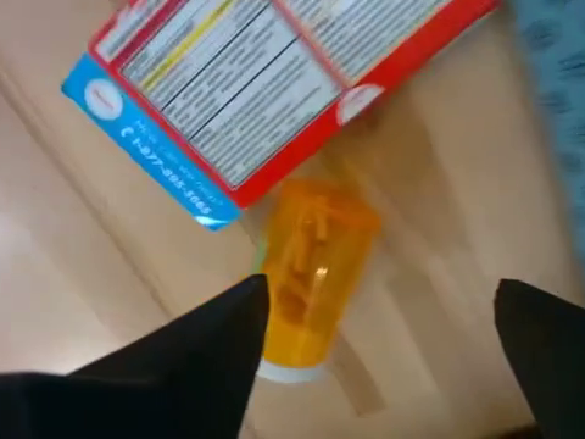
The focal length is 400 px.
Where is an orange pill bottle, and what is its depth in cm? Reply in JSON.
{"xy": [306, 293], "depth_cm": 14.7}
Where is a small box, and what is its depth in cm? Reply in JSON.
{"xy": [268, 84], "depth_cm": 13.1}
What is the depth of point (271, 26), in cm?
12.6
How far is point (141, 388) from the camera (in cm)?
5.2
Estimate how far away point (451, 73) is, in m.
0.151
